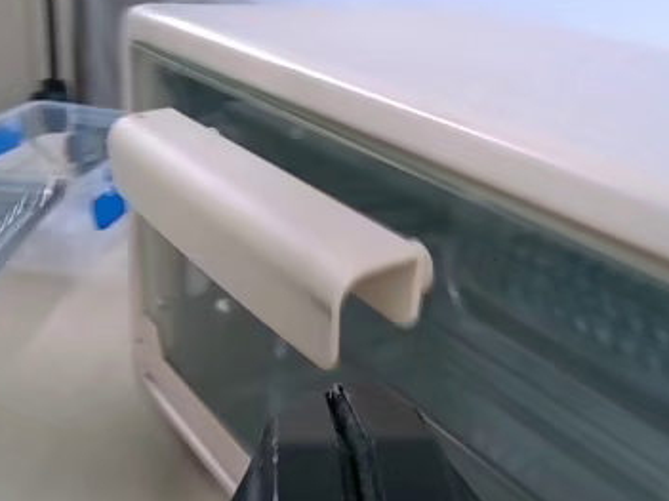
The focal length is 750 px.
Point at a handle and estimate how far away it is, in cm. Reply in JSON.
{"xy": [283, 246], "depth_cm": 17.4}
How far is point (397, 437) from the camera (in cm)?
7.6
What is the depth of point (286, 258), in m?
0.169
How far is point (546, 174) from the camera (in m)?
0.159
